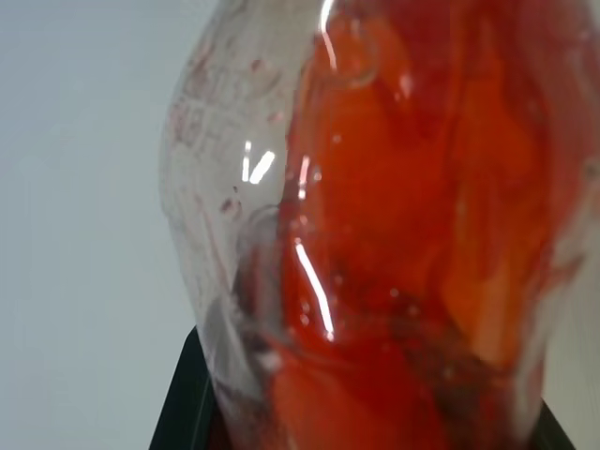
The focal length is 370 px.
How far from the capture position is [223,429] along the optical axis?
65mm

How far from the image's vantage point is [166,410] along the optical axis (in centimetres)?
6.0

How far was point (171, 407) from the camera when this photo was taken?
0.060 metres
